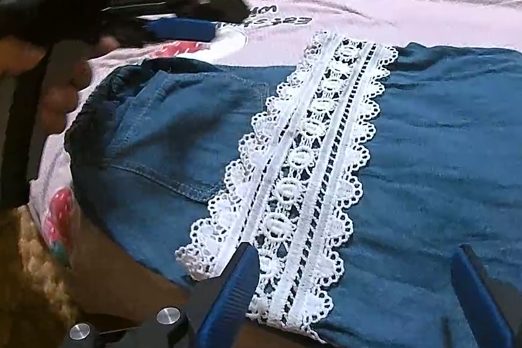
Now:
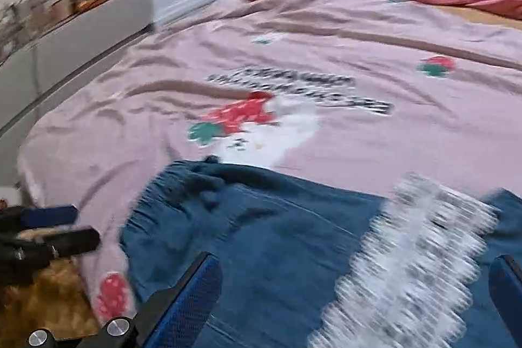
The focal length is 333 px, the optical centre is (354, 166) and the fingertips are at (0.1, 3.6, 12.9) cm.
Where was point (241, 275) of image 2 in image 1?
[164, 132]
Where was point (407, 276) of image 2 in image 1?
[315, 97]
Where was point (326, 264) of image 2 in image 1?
[243, 112]
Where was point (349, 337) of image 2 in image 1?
[260, 151]
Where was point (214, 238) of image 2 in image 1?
[142, 107]
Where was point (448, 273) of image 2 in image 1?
[354, 91]
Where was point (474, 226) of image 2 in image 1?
[377, 58]
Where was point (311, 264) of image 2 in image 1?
[230, 114]
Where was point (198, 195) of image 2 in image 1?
[132, 84]
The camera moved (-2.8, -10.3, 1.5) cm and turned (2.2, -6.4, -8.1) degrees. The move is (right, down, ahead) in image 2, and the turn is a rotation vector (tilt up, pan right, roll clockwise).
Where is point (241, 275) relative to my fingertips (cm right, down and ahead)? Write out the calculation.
Same point in image 1: (164, 132)
Lens distortion: too large to triangulate
Depth by eye ≈ 19.8 cm
Right of the camera ≈ -7.3 cm
Down from the camera ≈ 7.1 cm
From the fingertips = (right, down, depth) - fingertips = (-7.3, 7.1, 19.8) - (0.1, 3.6, 12.9) = (-7.4, 3.5, 6.9) cm
Is that point where the fingertips would close? no
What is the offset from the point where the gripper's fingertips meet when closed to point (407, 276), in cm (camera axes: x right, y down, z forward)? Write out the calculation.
Same point in image 1: (315, 97)
Lens distortion: small
Without the rotation = (315, 97) rotated by (-2.2, 6.4, 8.1) degrees = (361, 108)
Disparity in y = 108 - 276 = -168 px
Pixels from centre = 108 - 166 = -58 px
Depth = (focal length · move down - pixels from centre · move ahead) / disparity = (333 · (-10.3) - (-58) · 1.5) / (-168) = (-3429.9 - (-87)) / (-168) = -3342.9 / (-168) = 19.9 cm
Right of the camera ≈ 3.3 cm
Down from the camera ≈ 6.9 cm
From the fingertips = (right, down, depth) - fingertips = (3.3, 6.9, 19.9) - (0.1, 3.6, 12.9) = (3.2, 3.3, 7.0) cm
Is that point where the fingertips would close? no
